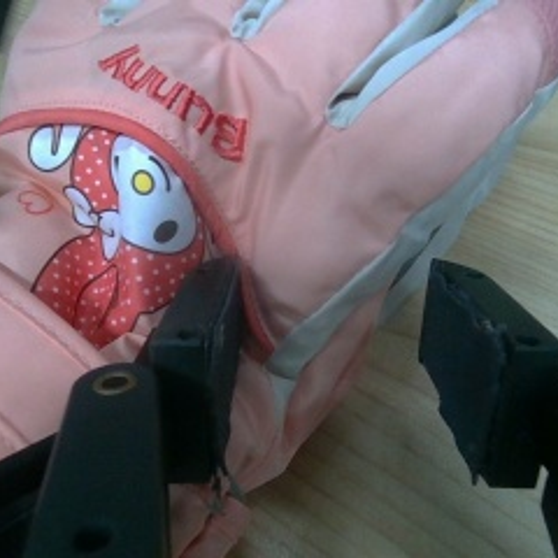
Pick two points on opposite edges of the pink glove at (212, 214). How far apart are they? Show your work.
True size ≈ 8.1 cm
Endpoints: (9, 67), (371, 330)
Apparent size = √((371 − 9)² + (330 − 67)²) = 447 px
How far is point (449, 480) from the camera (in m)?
0.134
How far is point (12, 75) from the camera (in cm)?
8.9
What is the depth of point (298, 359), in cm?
9.4
